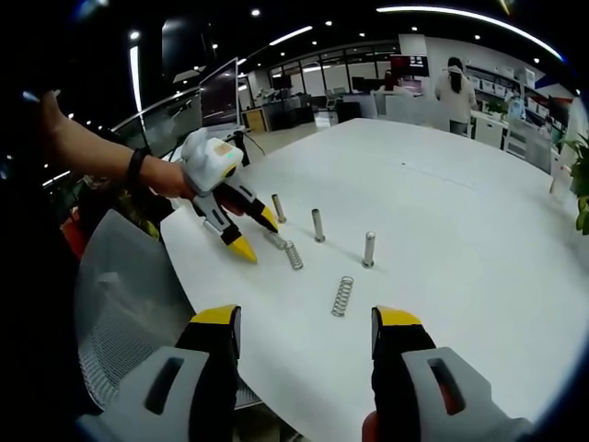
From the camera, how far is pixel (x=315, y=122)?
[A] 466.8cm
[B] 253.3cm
A
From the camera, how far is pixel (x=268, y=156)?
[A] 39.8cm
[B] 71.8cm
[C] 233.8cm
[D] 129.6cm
B
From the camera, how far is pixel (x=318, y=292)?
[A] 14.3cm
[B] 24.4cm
B
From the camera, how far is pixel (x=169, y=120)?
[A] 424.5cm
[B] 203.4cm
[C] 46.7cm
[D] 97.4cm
A
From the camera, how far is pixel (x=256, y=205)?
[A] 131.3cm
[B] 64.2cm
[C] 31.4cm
C
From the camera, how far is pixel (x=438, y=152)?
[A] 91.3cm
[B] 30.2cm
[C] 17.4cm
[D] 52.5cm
D
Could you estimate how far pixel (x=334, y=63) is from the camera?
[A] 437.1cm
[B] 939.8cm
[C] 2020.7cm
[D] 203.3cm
A
